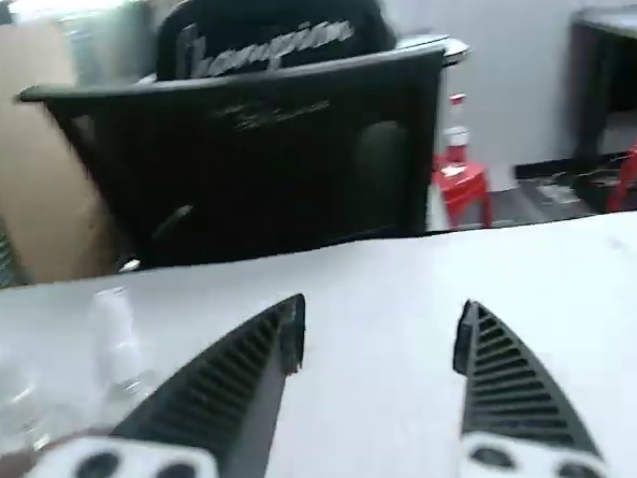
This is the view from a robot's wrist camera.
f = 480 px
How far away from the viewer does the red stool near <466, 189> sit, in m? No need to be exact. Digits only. 1.37
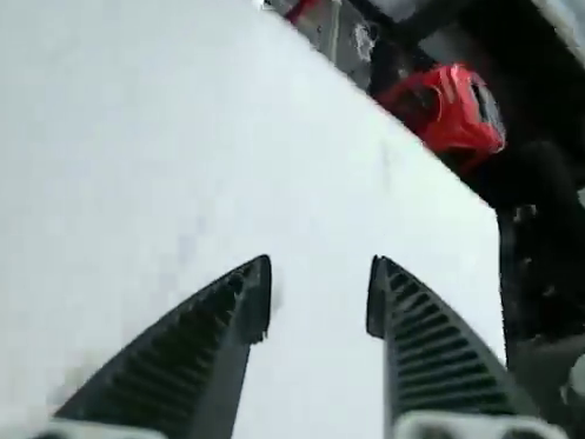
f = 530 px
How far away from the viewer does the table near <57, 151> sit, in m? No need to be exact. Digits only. 0.28
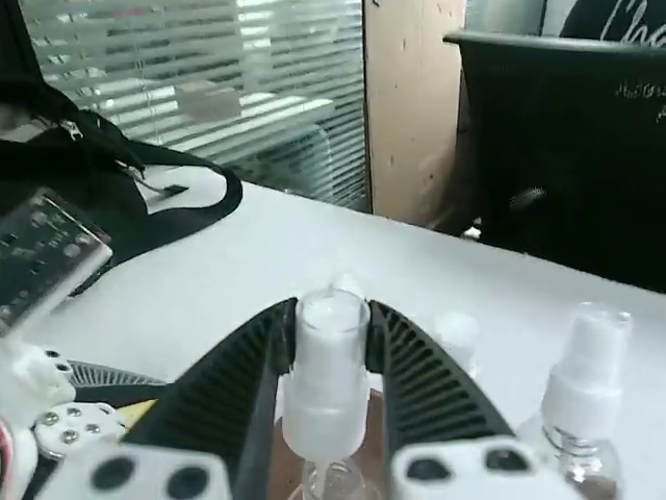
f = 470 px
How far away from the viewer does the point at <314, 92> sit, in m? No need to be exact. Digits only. 1.01
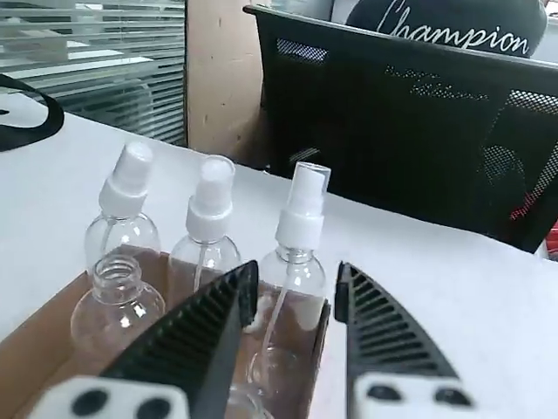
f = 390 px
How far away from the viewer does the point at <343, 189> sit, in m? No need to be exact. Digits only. 0.66
